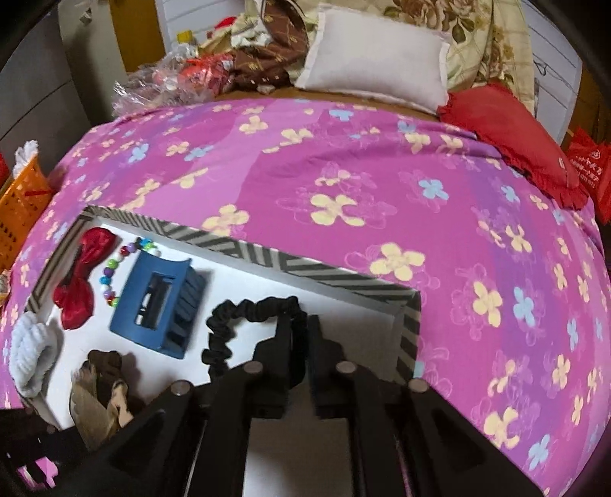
Input: distance from pixel column 256, row 282 to pixel column 230, row 85?
A. 0.665 meters B. 0.323 meters C. 1.368 meters
Output: A
Input: Find the depth of pixel column 230, row 85.
A. 0.331 meters B. 0.524 meters
Output: B
Input: What's the depth of pixel column 262, row 202 in this frame?
A. 0.045 meters B. 0.021 meters C. 0.205 meters D. 0.096 meters
Output: C
Input: Is pixel column 160, row 130 or is pixel column 235, row 132 the farther one from the camera?
A. pixel column 160, row 130 B. pixel column 235, row 132
Output: A
